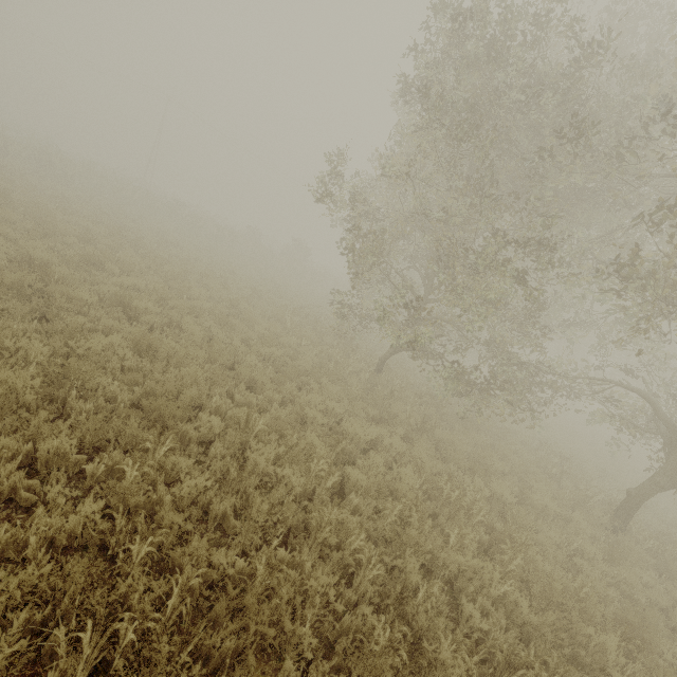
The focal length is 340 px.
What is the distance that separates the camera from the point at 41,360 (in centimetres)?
527

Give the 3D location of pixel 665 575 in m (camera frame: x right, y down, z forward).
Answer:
(8.18, 5.93, 8.45)

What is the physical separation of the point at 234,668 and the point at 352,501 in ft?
9.18

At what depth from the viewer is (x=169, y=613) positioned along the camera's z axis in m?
3.09

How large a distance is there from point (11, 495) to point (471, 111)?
35.3ft

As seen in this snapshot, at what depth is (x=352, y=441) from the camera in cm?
753

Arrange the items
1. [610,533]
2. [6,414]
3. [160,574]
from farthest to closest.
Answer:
[610,533]
[6,414]
[160,574]

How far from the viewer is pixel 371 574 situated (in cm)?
410

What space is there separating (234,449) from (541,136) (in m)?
11.3

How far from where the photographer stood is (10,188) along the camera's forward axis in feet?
45.6

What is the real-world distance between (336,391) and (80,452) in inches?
242

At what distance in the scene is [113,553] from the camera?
3602 millimetres

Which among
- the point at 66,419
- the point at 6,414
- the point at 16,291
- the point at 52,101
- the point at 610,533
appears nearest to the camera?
the point at 6,414

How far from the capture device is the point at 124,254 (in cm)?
1205

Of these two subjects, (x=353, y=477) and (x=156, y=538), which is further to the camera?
(x=353, y=477)

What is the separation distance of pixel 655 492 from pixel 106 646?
12.0 m

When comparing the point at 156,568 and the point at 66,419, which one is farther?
the point at 66,419

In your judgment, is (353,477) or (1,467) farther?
(353,477)

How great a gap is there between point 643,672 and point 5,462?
8857 millimetres

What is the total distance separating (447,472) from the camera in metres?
8.36

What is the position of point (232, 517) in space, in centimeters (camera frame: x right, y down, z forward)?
(-137, 231, 436)

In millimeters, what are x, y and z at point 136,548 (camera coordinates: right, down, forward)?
(-1968, 2051, 3307)

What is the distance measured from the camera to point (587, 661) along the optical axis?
189 inches
